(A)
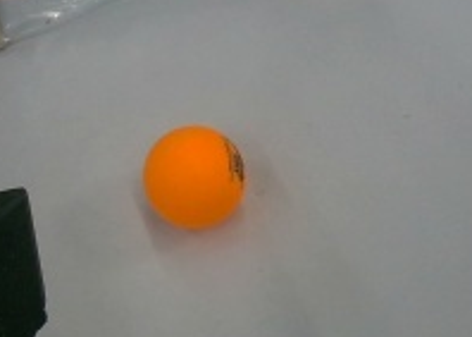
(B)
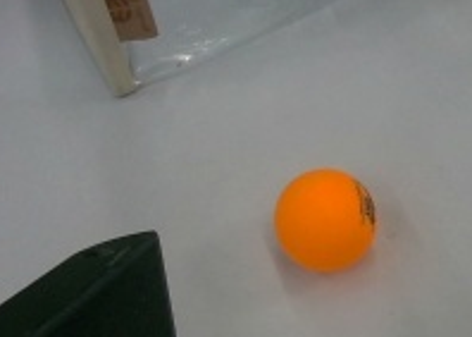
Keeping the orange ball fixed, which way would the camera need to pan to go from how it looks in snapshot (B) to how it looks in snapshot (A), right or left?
Right.
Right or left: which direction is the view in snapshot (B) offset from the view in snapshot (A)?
Left.
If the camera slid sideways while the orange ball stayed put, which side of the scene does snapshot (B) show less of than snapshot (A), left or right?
Right.
